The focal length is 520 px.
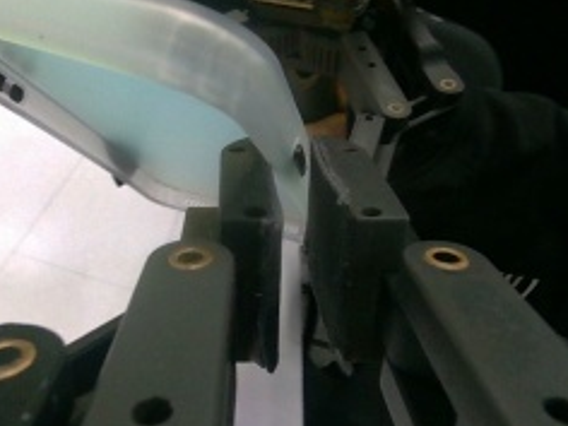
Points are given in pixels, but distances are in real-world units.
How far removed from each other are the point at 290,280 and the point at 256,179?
0.315 meters

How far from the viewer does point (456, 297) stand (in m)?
0.069

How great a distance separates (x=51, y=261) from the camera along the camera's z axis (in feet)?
1.089

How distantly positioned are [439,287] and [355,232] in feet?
0.052

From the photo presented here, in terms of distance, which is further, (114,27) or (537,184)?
(537,184)

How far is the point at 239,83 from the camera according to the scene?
0.302ft

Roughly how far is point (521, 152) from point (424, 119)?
19.7 cm

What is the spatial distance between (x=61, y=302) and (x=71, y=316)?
1.3 centimetres

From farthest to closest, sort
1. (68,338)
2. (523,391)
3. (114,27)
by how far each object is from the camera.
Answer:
(68,338) → (114,27) → (523,391)

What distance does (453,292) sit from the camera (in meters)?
0.071

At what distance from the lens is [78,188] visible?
1.317 feet

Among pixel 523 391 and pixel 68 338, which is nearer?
pixel 523 391

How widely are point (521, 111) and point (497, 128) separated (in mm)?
27

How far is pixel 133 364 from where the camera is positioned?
0.185 ft

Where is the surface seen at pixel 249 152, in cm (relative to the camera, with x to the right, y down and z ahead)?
(-0.7, -1.2, 10.7)

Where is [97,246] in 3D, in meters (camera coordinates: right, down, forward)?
(-0.131, 0.024, 0.360)

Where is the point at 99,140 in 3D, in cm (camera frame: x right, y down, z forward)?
(-6.3, -2.4, 17.4)

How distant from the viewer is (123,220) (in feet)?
1.287

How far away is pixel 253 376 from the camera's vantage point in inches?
12.62

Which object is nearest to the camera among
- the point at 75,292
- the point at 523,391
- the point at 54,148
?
the point at 523,391

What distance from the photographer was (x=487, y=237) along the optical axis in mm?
362

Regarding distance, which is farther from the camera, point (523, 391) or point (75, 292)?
point (75, 292)
